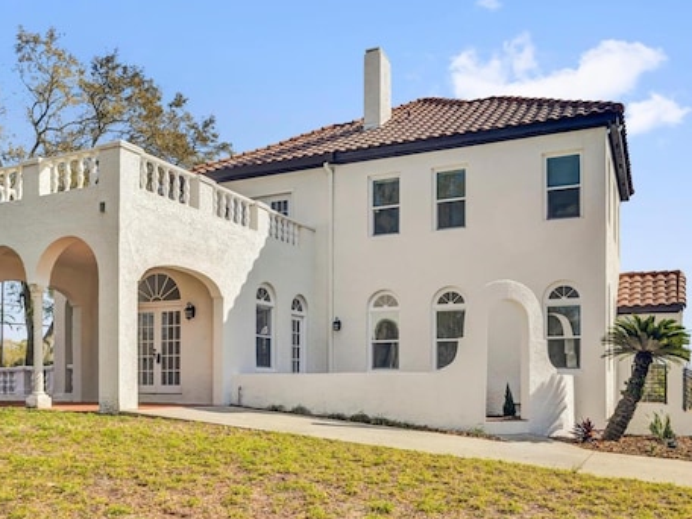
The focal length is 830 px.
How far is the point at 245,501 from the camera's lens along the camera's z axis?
878 centimetres

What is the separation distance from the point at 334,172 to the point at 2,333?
15464mm

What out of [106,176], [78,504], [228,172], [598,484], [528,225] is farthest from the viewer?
[228,172]

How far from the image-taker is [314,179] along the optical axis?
70.6 feet

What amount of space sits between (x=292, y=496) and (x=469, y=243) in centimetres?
1137

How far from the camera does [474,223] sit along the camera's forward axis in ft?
63.8

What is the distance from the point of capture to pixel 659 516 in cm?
911

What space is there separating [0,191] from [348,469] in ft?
34.2

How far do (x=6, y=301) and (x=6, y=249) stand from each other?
647 inches

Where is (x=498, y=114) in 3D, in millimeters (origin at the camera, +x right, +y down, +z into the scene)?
(3705, -3524, 20265)

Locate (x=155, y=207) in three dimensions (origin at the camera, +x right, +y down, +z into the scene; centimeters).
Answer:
(-356, -98, 1551)

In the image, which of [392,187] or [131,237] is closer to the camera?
[131,237]

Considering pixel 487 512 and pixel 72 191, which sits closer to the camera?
pixel 487 512

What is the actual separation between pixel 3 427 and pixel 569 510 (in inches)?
310

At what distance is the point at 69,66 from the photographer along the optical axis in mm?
28782

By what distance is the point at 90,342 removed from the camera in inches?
792

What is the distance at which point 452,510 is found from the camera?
889cm

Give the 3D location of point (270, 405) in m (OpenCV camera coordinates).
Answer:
(-1.51, 2.94, 16.82)

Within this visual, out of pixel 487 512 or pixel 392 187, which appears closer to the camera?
pixel 487 512

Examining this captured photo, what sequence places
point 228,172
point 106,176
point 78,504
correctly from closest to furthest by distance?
point 78,504 < point 106,176 < point 228,172

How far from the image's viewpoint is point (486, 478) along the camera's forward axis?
1036 centimetres

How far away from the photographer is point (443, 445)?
12944 millimetres

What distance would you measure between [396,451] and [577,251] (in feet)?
27.0
